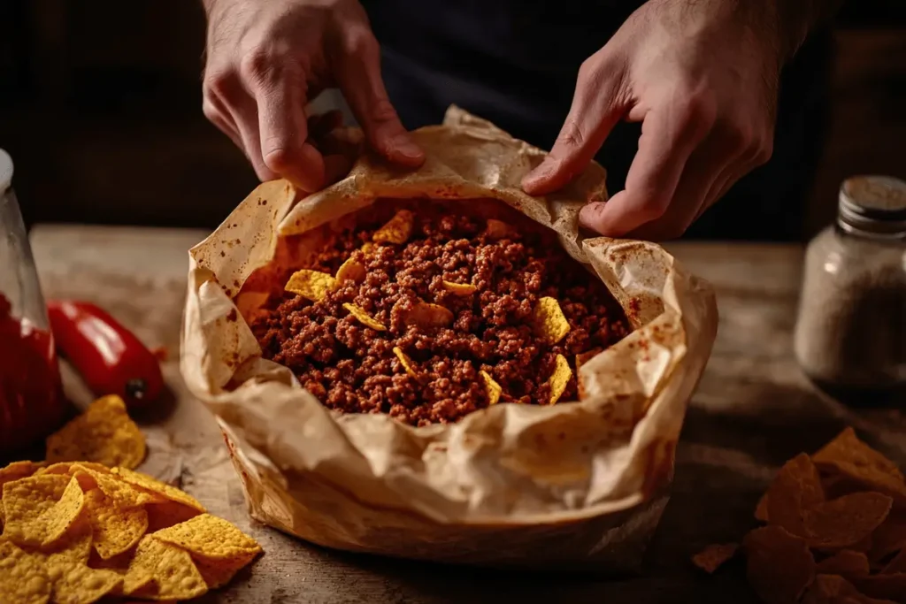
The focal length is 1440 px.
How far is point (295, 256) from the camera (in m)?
0.81
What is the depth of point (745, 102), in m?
0.73
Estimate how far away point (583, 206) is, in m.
0.79
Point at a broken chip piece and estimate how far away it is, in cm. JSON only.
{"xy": [100, 437], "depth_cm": 83.2}
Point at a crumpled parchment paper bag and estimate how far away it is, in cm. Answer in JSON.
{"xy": [489, 451], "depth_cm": 68.0}
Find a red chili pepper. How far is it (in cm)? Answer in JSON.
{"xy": [105, 352], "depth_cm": 87.2}
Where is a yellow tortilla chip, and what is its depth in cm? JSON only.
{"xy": [210, 538], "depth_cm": 74.7}
